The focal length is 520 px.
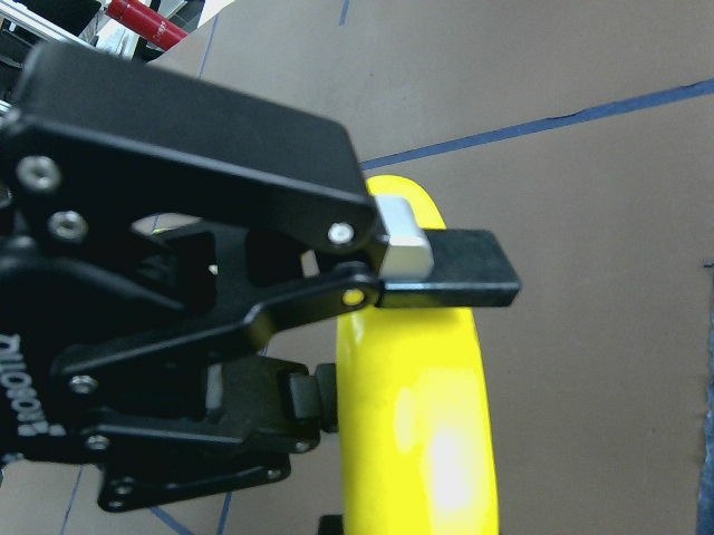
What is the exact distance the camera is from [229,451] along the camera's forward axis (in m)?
0.133

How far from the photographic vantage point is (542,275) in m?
0.346

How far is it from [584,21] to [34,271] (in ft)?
1.354

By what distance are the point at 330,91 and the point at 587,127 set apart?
0.332 metres

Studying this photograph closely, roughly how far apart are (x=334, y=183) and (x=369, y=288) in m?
0.026

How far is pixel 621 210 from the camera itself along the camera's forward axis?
0.321 metres

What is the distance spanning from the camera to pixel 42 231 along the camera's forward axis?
8.1 cm

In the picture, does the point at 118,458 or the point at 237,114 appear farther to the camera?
the point at 118,458

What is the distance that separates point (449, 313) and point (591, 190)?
25.2cm

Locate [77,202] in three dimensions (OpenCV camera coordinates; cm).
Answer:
(-4.2, -1.0, 7.8)

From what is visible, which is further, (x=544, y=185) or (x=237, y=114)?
(x=544, y=185)

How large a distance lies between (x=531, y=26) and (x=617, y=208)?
7.31 inches

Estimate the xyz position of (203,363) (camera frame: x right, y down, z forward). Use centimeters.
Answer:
(-3.1, 2.0, 10.3)

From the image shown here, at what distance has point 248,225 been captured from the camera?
8.7cm

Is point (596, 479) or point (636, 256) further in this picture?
point (636, 256)

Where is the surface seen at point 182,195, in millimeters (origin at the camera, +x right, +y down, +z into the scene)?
(-27, -11, 80)

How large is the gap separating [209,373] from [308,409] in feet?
0.100

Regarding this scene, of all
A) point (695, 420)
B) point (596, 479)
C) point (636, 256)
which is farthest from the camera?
point (636, 256)

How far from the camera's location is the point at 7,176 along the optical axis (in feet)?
0.240

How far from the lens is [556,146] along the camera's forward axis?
368 mm

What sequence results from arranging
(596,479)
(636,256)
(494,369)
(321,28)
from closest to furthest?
(596,479)
(636,256)
(494,369)
(321,28)

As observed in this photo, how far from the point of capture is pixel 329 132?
0.097 meters

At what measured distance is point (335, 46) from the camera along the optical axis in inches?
24.76
